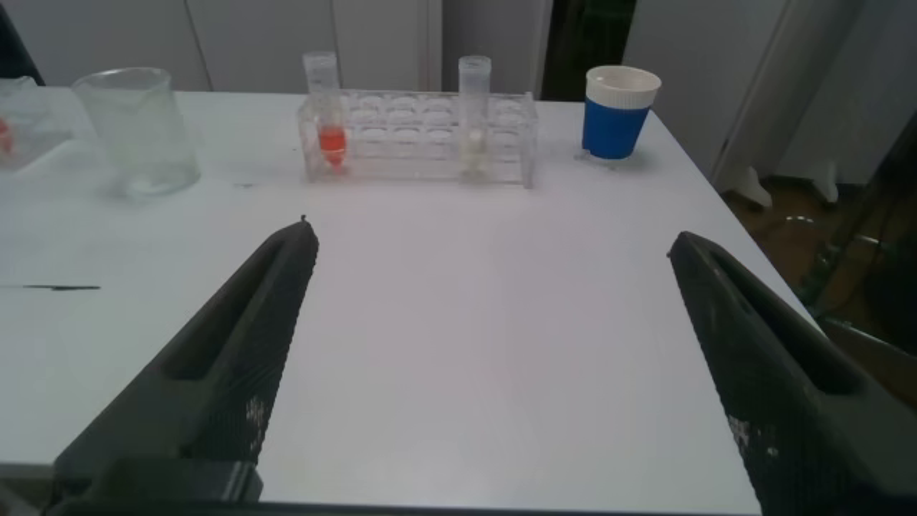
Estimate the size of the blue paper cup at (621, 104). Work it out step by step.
Actual size: about 10.2 cm
Edge pixels: (618, 157), (624, 66)
Size in pixels = sqrt((624 - 618)^2 + (157 - 66)^2) = 91 px
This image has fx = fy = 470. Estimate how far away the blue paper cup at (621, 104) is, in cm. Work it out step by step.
Distance from the camera = focal length * actual size / size in pixels = 470 * 10.2 / 91 = 52.7 cm
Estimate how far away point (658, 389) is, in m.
0.303
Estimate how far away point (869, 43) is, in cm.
150.5
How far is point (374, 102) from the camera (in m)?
0.495
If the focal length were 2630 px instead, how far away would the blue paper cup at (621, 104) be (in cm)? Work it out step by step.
Distance from the camera = focal length * actual size / size in pixels = 2630 * 10.2 / 91 = 294.8 cm
